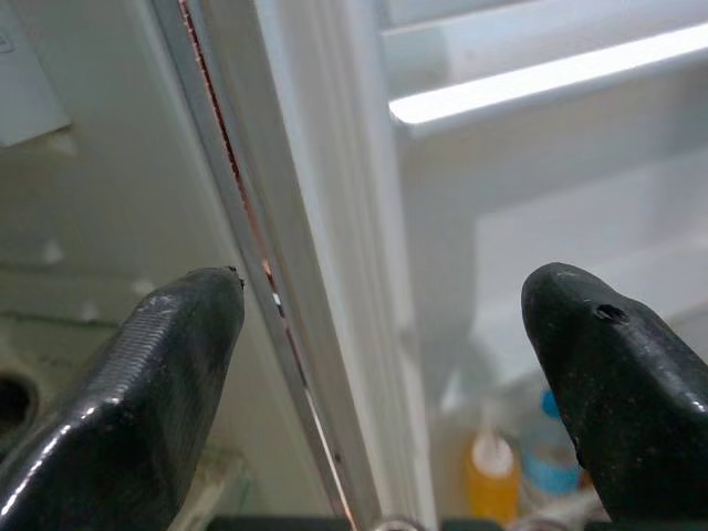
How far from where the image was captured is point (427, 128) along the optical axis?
0.210 m

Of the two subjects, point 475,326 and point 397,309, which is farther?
point 475,326

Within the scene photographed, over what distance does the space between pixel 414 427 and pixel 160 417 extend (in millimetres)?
246

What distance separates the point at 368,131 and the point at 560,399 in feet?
0.413

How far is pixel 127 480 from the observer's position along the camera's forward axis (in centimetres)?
6.0

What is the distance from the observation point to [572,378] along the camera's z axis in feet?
0.270

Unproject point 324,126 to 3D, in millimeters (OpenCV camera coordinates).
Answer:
(-13, -58, 189)

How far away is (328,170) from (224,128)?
81 mm

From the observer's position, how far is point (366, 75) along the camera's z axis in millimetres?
172

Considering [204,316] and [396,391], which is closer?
[204,316]

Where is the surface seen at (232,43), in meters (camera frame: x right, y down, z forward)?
(-0.058, -0.104, 0.212)

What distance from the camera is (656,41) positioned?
0.219m

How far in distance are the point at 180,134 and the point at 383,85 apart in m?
0.127

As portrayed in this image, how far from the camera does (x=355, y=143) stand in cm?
18.4

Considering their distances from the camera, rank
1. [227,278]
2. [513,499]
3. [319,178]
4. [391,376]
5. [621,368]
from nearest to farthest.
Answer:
[621,368], [227,278], [319,178], [391,376], [513,499]

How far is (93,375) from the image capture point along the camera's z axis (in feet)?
0.201

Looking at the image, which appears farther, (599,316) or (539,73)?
(539,73)

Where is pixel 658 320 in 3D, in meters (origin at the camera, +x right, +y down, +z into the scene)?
(0.049, 0.009, 0.072)

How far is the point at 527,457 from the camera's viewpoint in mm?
454

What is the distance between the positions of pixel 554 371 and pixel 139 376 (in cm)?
7.5

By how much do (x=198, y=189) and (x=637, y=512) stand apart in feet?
0.827

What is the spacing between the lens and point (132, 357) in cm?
6.4

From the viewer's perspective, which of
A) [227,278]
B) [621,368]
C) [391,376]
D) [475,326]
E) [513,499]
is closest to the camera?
[621,368]
